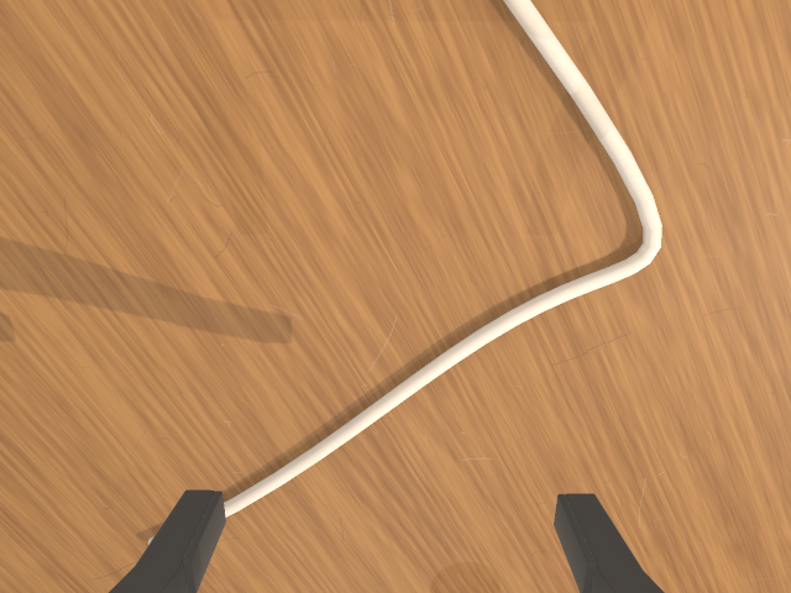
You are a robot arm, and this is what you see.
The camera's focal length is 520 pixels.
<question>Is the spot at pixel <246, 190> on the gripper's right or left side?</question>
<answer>Left</answer>
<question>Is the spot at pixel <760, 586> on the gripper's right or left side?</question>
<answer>Right</answer>
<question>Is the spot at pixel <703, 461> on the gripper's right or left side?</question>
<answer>Right</answer>
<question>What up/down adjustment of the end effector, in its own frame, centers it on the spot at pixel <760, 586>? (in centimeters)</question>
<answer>11.6 cm down</answer>
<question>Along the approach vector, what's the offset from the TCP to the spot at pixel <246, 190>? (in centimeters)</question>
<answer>7.3 cm</answer>
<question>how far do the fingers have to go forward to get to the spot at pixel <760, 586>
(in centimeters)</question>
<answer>7.7 cm</answer>
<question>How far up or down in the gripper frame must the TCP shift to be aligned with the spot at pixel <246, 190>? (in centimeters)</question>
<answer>7.7 cm up</answer>
